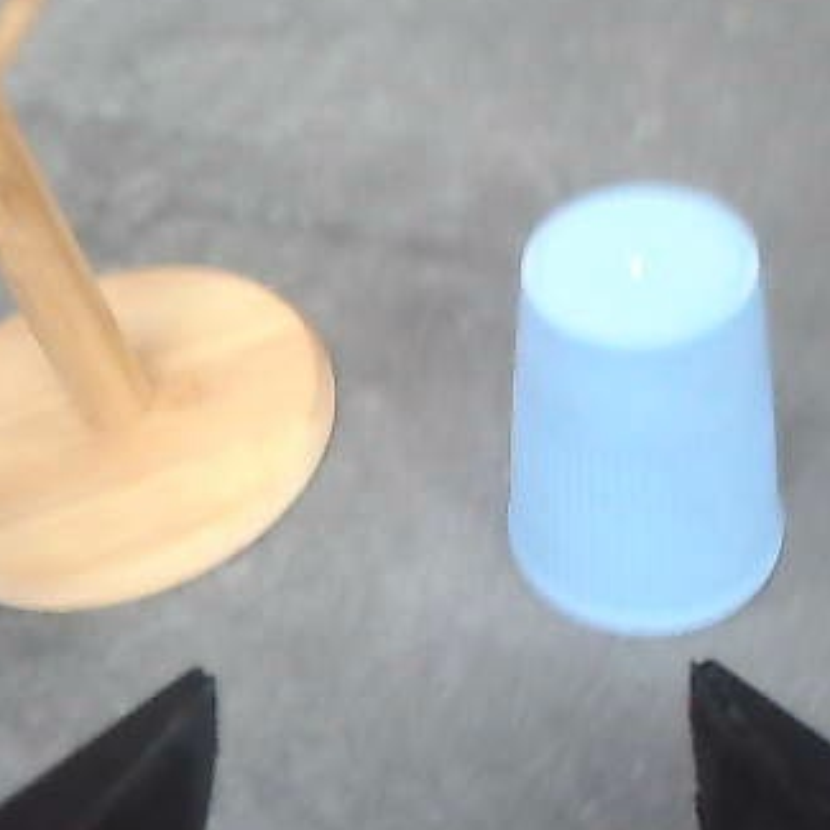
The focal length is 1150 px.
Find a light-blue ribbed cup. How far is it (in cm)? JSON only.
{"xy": [644, 519], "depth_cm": 29.8}
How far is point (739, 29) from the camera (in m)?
0.52
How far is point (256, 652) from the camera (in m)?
0.34
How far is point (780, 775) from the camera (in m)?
0.10
